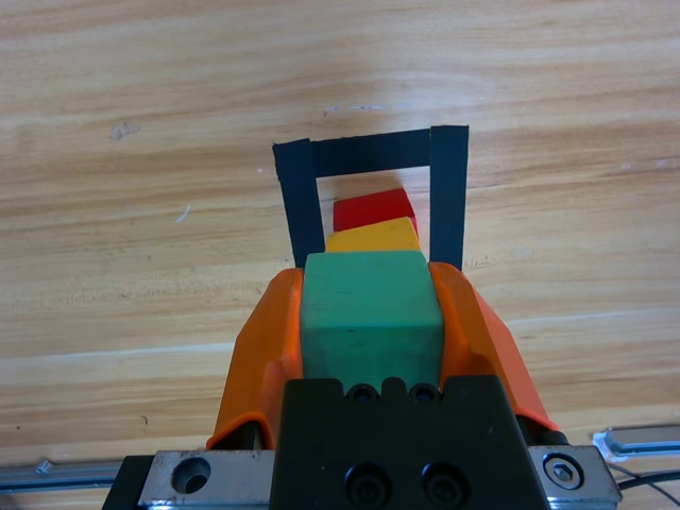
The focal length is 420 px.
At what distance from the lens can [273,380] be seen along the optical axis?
0.306 ft

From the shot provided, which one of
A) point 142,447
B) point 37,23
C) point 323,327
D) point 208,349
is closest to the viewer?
point 323,327

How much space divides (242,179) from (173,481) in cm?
17.8

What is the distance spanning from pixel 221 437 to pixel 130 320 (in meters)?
0.226

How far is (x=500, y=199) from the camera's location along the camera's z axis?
0.767 feet

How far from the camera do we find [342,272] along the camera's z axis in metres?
0.133

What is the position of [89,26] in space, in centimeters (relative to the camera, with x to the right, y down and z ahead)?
(-11.7, -10.9, 19.4)

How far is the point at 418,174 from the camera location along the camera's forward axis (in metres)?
0.228

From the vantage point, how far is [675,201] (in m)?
0.234

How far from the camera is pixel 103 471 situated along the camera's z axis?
0.339m

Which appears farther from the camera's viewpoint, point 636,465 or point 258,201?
point 636,465

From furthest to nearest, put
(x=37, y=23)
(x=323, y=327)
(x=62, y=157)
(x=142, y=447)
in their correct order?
(x=142, y=447), (x=62, y=157), (x=37, y=23), (x=323, y=327)

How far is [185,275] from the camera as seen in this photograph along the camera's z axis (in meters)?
0.260

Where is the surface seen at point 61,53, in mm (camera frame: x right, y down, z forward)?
(-134, -99, 200)

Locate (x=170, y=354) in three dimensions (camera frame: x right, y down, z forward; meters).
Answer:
(-0.117, 0.067, 0.290)

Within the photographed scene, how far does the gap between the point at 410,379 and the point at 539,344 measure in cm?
19.9

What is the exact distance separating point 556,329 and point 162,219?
0.260m

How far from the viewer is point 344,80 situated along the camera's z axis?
20.5cm

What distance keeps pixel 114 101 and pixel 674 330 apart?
1.212 feet

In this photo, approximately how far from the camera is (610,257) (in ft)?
0.825

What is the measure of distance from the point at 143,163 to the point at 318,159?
95 millimetres

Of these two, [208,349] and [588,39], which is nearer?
[588,39]
